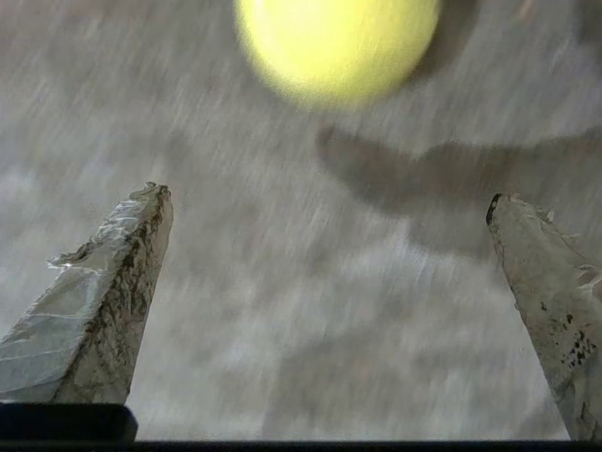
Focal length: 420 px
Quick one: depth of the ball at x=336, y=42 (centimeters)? 13.1 cm
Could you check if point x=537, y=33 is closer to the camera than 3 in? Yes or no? no
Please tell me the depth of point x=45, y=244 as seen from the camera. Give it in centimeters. 25.4 cm
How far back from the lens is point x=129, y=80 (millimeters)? 197 mm
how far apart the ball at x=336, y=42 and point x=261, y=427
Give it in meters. 0.260 m
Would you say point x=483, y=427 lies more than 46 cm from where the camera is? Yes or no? no
